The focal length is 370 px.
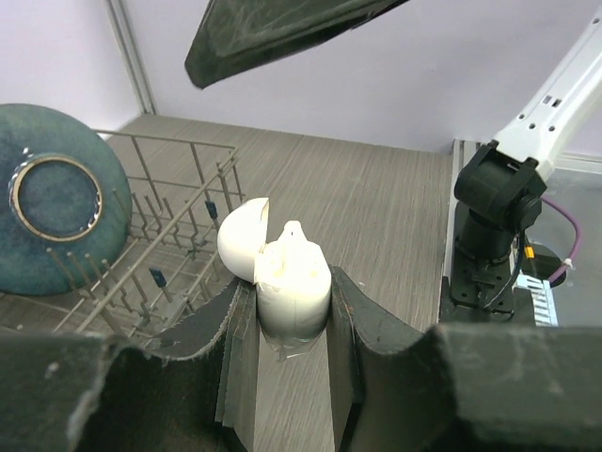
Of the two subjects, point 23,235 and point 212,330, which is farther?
point 23,235

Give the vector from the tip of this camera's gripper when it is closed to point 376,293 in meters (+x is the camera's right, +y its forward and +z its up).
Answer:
(0.096, 0.309, -0.063)

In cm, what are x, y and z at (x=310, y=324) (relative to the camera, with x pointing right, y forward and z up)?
(0.3, 11.2, -2.9)

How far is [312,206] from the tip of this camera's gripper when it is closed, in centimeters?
44.5

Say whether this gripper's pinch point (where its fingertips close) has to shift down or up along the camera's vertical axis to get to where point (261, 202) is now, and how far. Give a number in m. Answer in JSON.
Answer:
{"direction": "up", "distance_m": 0.027}

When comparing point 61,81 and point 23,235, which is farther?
point 61,81

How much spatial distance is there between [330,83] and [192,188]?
0.338 m

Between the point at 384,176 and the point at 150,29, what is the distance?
1.940 feet

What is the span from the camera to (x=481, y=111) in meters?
0.667

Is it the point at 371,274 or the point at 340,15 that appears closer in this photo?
the point at 340,15

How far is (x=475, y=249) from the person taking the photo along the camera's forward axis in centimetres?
46.6

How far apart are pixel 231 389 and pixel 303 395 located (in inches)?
12.55

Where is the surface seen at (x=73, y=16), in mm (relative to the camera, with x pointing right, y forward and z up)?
(-437, 699, 405)

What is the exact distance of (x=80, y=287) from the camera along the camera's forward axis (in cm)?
44.1

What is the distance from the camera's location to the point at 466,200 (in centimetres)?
42.5

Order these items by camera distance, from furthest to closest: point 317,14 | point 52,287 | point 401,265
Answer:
point 401,265 → point 52,287 → point 317,14

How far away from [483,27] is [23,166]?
664mm

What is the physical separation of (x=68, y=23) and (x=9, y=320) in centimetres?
56.4

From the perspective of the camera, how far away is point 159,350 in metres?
0.067

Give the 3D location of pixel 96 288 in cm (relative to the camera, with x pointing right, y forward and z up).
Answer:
(-25.2, 44.9, -7.4)

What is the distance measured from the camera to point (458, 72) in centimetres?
63.6

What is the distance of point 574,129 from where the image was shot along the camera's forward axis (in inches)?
14.80

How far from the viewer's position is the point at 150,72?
85.2cm

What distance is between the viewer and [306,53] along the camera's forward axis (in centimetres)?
70.0

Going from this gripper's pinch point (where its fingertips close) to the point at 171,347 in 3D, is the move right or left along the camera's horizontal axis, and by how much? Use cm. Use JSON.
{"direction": "left", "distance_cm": 2.1}

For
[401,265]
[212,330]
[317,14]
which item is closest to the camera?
[212,330]

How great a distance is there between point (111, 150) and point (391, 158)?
18.44 inches
